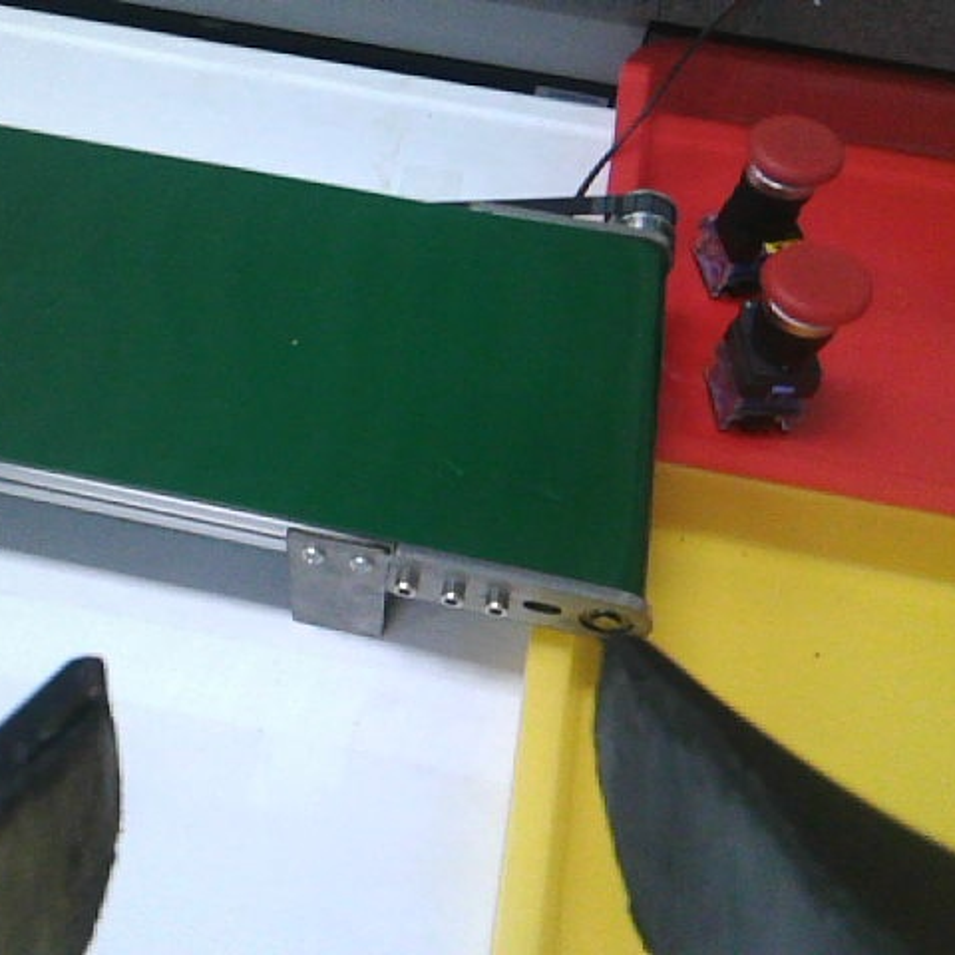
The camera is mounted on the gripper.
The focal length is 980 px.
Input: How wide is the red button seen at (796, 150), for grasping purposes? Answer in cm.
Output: The red button seen at (796, 150) is roughly 3.5 centimeters across.
